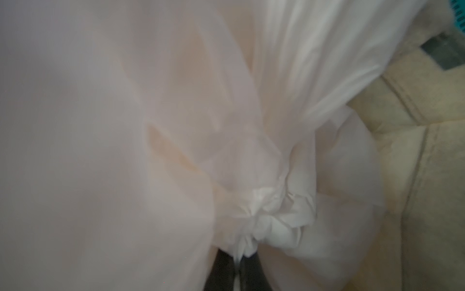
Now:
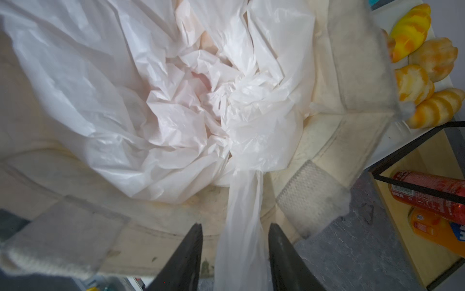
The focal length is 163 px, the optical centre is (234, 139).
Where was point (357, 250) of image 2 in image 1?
out of view
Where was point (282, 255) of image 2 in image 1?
on the gripper
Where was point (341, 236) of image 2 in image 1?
out of view
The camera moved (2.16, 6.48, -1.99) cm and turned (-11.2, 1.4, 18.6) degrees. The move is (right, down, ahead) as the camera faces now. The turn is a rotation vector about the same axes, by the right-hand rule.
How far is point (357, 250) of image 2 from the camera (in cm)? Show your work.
In image 1: out of view, so can't triangulate
Estimated depth ≈ 35.8 cm
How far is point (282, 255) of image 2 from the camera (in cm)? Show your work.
In image 1: it moves with the camera, so can't triangulate
Estimated depth ≈ 7.2 cm
